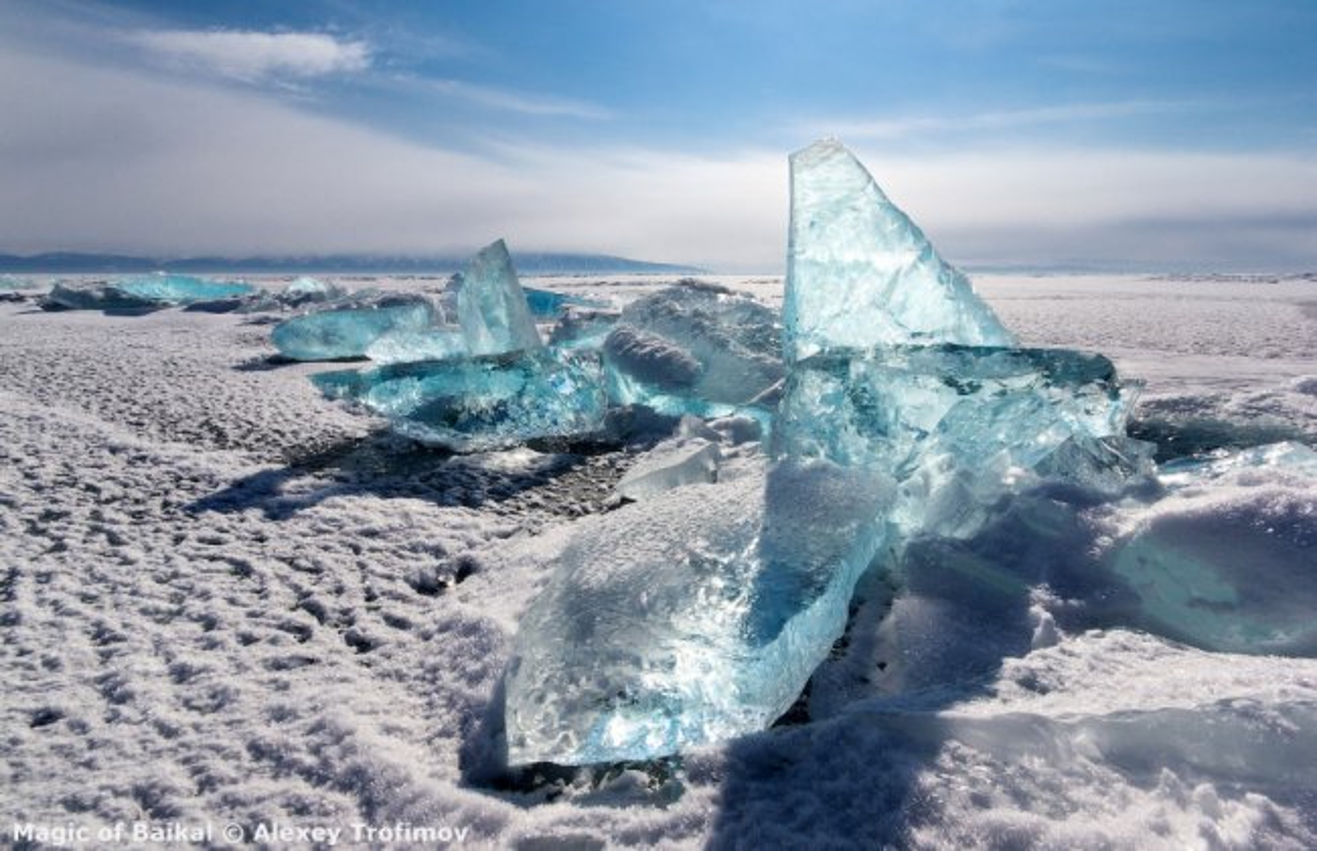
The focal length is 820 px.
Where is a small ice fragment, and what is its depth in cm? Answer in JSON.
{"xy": [351, 325], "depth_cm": 388.6}
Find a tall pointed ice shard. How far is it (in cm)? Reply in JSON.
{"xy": [868, 268], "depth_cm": 184.7}
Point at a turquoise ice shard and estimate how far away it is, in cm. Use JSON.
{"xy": [691, 614], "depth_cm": 105.2}
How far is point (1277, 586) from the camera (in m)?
1.161
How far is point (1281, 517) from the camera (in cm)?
124.6
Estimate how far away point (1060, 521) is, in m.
1.318
